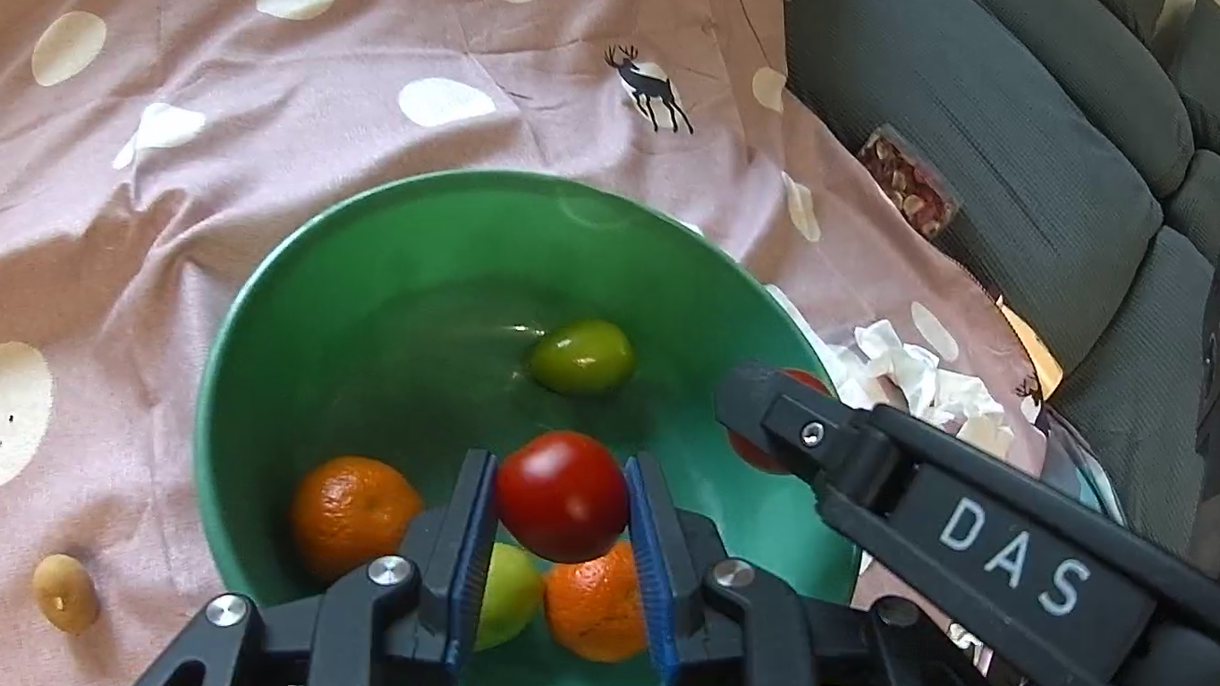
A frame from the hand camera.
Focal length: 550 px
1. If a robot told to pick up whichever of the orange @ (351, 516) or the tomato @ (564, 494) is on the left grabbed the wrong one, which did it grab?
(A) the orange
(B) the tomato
(B) the tomato
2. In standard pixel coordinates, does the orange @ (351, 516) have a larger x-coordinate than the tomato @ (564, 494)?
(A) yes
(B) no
(B) no
